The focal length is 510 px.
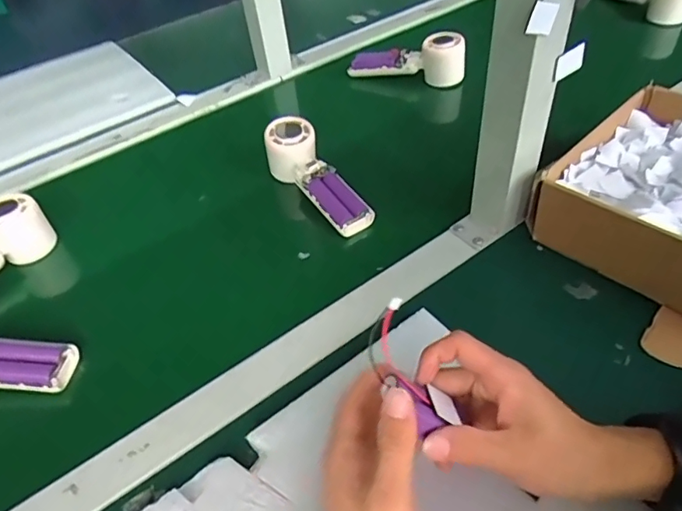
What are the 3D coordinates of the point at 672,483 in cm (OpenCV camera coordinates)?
(18.9, 13.0, 29.3)

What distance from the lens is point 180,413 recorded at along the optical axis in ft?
1.326

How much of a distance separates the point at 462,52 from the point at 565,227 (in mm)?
348

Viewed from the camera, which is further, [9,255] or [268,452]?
[9,255]

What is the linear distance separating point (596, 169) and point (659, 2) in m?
0.567

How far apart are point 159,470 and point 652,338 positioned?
1.273 feet

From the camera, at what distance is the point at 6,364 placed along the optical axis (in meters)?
0.427

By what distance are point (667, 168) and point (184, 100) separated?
1.990 ft

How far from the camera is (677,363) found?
0.392 metres

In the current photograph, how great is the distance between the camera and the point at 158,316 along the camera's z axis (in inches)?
23.99

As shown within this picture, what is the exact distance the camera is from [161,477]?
37.1cm

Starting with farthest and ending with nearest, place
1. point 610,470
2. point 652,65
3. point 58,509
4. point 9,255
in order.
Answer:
point 652,65, point 9,255, point 58,509, point 610,470

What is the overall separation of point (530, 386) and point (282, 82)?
2.060 ft

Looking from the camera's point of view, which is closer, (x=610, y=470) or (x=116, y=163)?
(x=610, y=470)

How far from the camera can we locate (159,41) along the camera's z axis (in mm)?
1065

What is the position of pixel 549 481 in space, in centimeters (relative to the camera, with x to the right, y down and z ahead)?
(11.6, 12.6, 28.6)

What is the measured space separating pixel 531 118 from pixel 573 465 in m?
0.269

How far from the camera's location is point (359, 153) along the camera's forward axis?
2.733 ft

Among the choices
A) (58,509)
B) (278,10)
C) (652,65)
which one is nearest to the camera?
(58,509)

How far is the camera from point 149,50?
1.085 meters

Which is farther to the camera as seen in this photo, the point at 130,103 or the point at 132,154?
the point at 130,103

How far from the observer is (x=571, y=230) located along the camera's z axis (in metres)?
0.454

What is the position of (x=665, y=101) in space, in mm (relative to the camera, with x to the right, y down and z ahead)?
(335, -159, 530)
